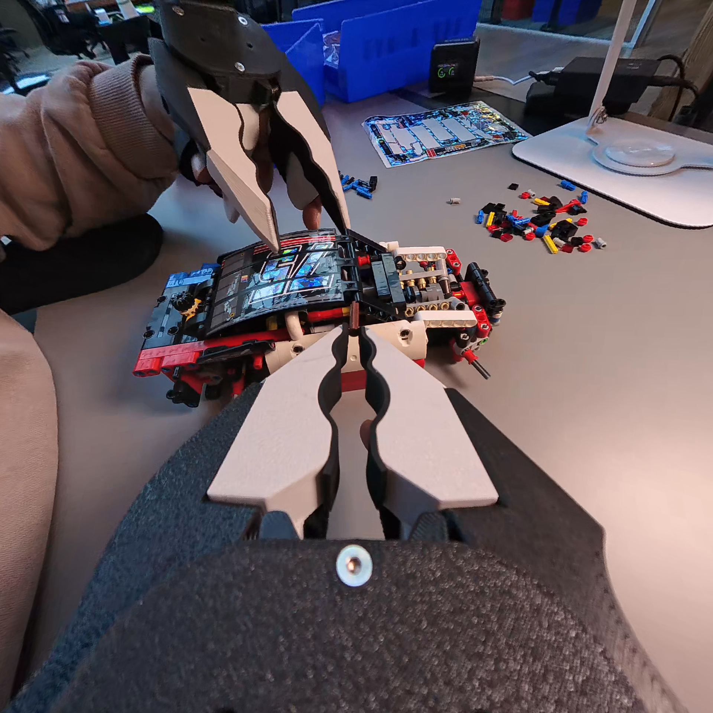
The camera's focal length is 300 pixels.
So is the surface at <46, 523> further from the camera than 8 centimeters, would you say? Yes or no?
Yes
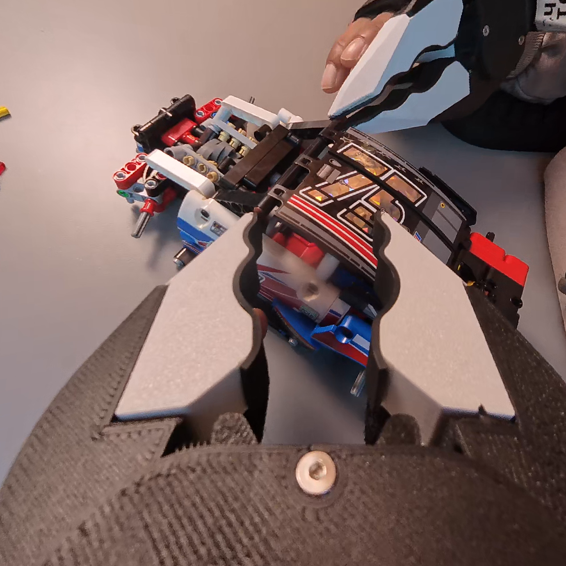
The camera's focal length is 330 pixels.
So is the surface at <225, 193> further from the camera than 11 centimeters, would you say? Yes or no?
Yes
